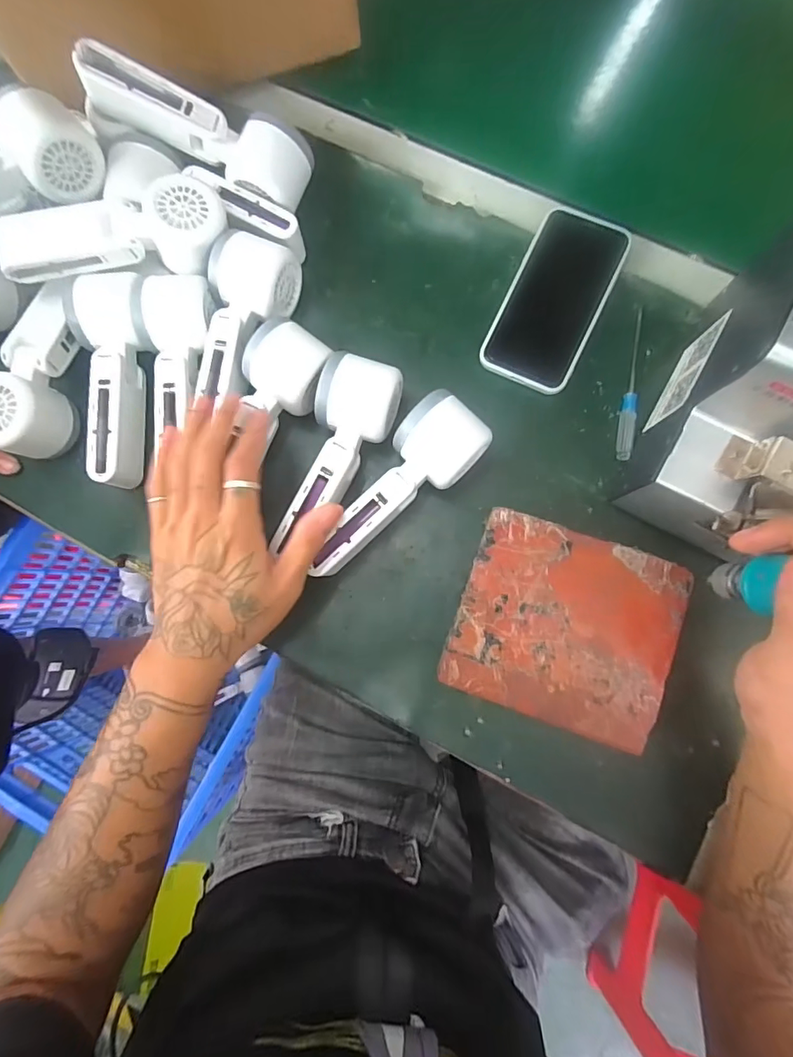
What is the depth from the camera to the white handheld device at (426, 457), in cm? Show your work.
Edges: (466, 407), (311, 577)
Actual size across the line of sight ≈ 17.4 cm
Size in pixels = √((466 − 311)² + (577 − 407)²) = 230 px
Focal length ≈ 480 px
Distance from the camera = focal length × actual size ÷ size in pixels = 480 × 17.4 ÷ 230 = 36.3 cm
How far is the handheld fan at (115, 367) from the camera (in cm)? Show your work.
Edges: (106, 272), (125, 489)
Actual size across the line of sight ≈ 17.0 cm
Size in pixels = √((125 − 106)² + (489 − 272)²) = 218 px
Distance from the camera = focal length × actual size ÷ size in pixels = 480 × 17.0 ÷ 218 = 37.4 cm
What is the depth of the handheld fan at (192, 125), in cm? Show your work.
Edges: (73, 57), (311, 178)
Actual size across the line of sight ≈ 20.7 cm
Size in pixels = √((311 − 73)² + (178 − 57)²) = 267 px
Distance from the camera = focal length × actual size ÷ size in pixels = 480 × 20.7 ÷ 267 = 37.2 cm
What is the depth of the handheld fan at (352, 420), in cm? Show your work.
Edges: (337, 353), (278, 552)
Actual size across the line of sight ≈ 15.7 cm
Size in pixels = √((337 − 278)² + (552 − 353)²) = 208 px
Distance from the camera = focal length × actual size ÷ size in pixels = 480 × 15.7 ÷ 208 = 36.2 cm
